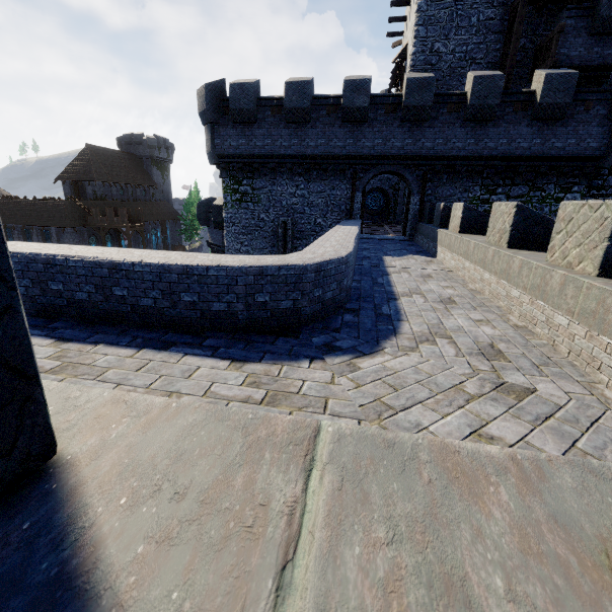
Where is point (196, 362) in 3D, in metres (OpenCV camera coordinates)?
(-1.34, 0.68, 3.92)

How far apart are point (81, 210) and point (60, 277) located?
4895 centimetres

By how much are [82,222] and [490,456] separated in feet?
174

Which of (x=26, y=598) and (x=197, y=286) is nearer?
(x=26, y=598)

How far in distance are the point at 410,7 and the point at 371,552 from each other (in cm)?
3090

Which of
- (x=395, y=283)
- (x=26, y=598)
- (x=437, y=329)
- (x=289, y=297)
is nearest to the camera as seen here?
(x=26, y=598)

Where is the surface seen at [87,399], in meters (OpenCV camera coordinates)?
(-0.95, 0.40, 1.38)

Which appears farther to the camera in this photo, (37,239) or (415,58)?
(37,239)

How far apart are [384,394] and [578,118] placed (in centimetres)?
1960

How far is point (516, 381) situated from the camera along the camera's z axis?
3.76 m

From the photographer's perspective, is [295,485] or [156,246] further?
[156,246]

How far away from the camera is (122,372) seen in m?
3.60

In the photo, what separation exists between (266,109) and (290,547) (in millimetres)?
20349

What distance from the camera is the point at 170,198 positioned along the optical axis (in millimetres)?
67799

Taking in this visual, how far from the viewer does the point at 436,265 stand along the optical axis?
35.9 ft

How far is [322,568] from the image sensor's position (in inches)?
30.6

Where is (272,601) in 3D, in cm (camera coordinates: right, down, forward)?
(-8, 65, 71)

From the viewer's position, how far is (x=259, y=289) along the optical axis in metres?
4.75

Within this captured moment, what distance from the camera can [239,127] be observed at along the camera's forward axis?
18.1m

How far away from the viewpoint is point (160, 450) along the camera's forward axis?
1.12m

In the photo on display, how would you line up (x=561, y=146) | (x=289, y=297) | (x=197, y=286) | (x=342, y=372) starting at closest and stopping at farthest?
(x=342, y=372), (x=197, y=286), (x=289, y=297), (x=561, y=146)

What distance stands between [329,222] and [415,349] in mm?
15730

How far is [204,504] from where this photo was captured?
3.05 ft
